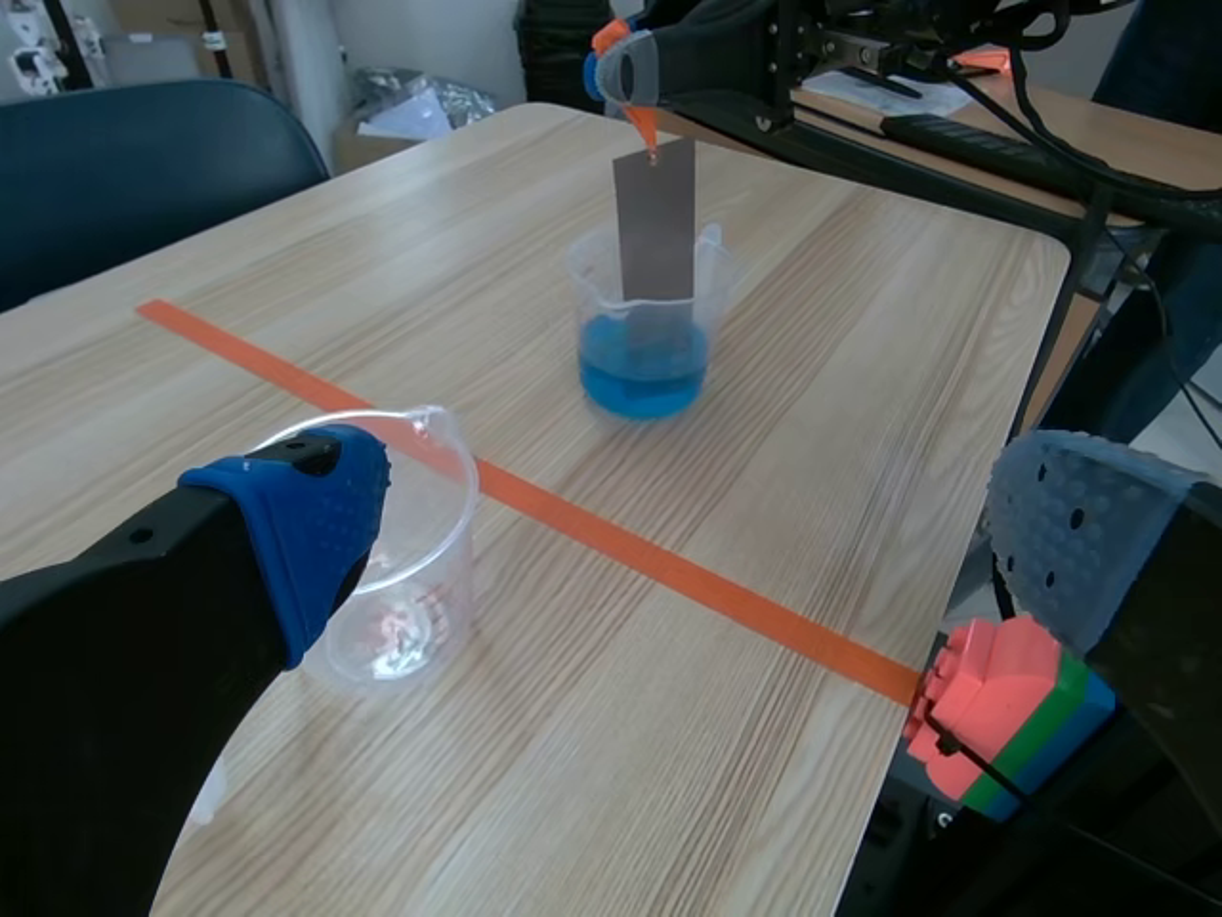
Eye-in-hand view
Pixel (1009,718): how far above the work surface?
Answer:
Its height is 2.6 centimeters.
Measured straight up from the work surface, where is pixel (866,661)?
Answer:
Its height is 0.0 centimeters.
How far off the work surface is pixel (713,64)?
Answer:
Its height is 19.3 centimeters.
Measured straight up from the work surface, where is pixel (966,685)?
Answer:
Its height is 3.2 centimeters.
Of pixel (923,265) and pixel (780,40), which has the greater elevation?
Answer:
It's pixel (780,40).
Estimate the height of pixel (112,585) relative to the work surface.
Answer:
It's 22.3 centimeters up.
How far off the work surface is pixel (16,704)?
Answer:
Its height is 22.3 centimeters.
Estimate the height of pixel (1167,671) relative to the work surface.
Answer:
It's 21.0 centimeters up.
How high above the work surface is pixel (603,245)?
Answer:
Its height is 7.8 centimeters.
